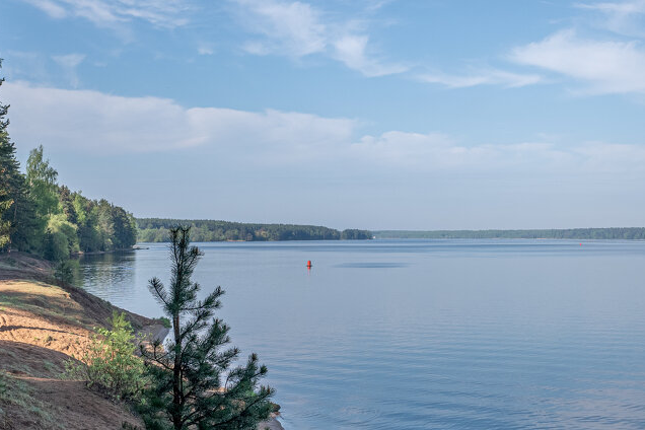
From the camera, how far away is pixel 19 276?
4857cm

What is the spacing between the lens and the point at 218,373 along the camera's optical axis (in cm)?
864

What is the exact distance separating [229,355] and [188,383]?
71 cm

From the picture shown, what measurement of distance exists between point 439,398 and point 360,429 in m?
5.33

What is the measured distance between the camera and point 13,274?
5084 centimetres

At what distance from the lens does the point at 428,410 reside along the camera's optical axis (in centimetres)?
2567

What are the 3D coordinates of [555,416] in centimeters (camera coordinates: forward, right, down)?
(2439, 900, 775)

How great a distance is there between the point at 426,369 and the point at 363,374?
11.4 ft

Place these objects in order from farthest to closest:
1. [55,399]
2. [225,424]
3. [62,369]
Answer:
[62,369] > [55,399] > [225,424]

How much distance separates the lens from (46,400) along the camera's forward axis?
15944mm

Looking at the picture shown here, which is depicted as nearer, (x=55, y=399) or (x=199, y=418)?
(x=199, y=418)

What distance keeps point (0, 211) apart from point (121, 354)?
3969cm

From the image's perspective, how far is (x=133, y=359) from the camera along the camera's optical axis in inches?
793

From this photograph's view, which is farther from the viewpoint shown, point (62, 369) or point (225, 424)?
point (62, 369)

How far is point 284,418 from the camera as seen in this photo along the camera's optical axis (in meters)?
25.7

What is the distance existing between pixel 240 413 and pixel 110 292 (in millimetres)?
64937

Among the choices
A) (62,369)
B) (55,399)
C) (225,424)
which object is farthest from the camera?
(62,369)

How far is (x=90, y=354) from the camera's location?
21.7 meters

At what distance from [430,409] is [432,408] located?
184mm

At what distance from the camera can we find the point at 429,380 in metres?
30.9

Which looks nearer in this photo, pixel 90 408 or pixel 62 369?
pixel 90 408

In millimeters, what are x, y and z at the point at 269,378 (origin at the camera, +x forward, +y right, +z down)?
(32652, -2581, 8184)

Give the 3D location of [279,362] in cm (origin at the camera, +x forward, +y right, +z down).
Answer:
(3652, -232, 825)
